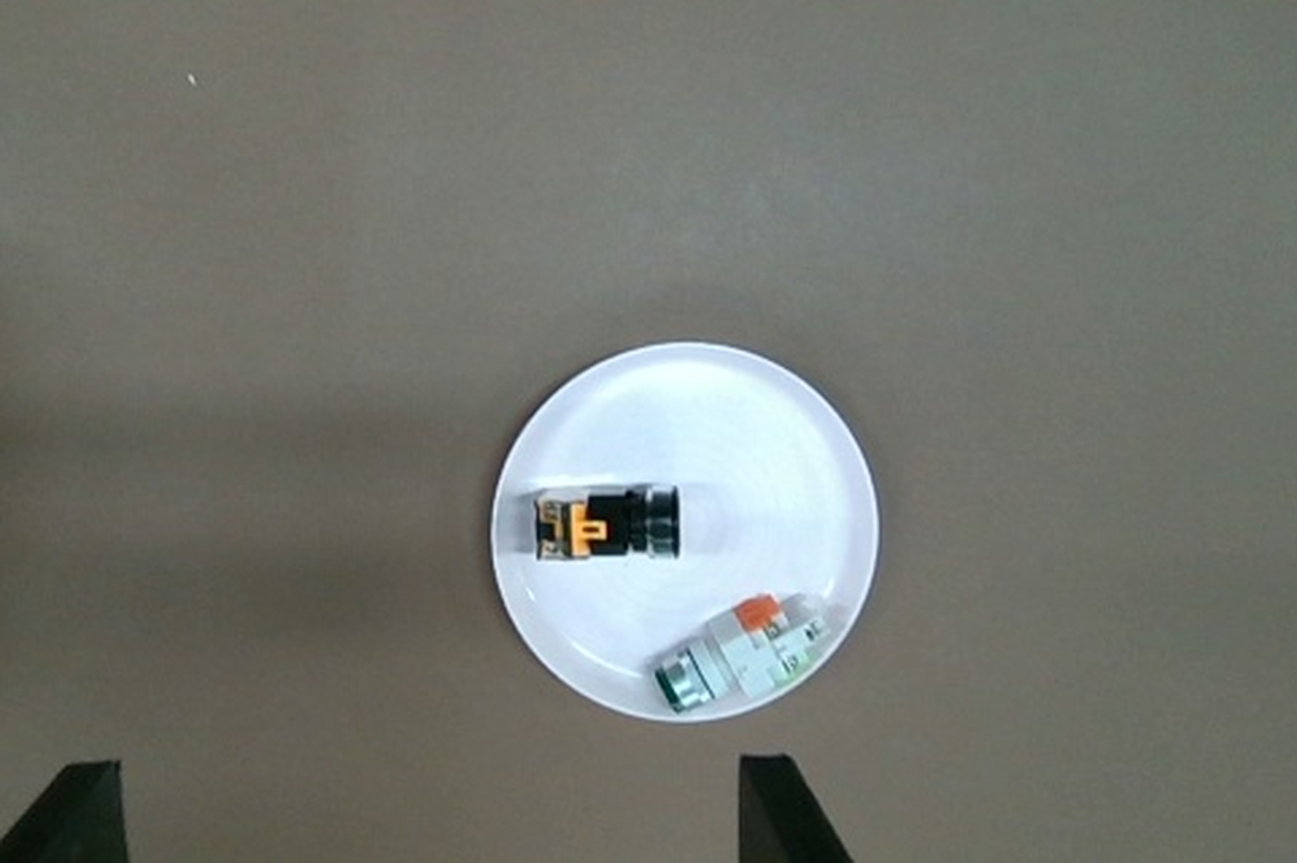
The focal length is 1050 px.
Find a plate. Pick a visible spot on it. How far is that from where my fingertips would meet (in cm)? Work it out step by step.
Where the fingertips would meet: at (431, 778), depth ≈ 16.4 cm
Plate: at (713, 422), depth ≈ 50.7 cm
Forward = object depth − fingertip depth = 50.7 − 16.4 = 34.3 cm
Right of the fingertips ≈ 11.4 cm
Down from the fingertips ≈ -4.8 cm
Distance = √(forward² + right² + down²) = √(34.3² + 11.4² + (-4.8)²) = 36.5 cm
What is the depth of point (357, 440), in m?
0.517
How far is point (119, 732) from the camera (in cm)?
53.4
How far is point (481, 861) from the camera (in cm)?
53.5
